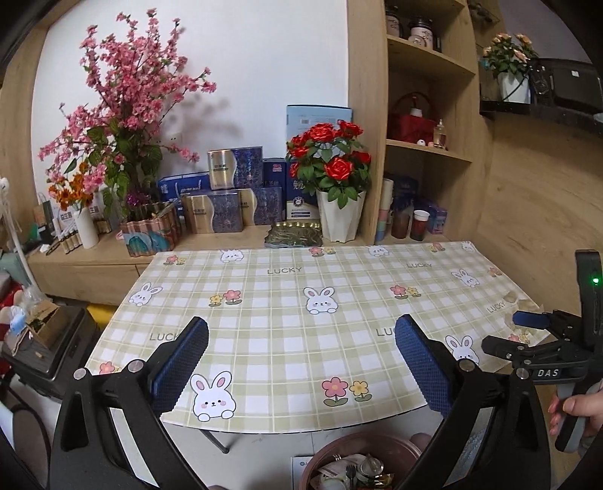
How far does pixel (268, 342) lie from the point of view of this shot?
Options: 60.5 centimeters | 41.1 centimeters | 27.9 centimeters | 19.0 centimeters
41.1 centimeters
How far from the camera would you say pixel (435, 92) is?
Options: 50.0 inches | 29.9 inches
29.9 inches
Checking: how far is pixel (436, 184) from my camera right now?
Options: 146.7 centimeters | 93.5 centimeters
93.5 centimeters
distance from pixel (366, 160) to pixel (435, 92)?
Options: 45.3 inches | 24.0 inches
24.0 inches
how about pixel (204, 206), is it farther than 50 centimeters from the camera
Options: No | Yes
Yes
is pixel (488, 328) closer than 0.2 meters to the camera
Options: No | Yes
No
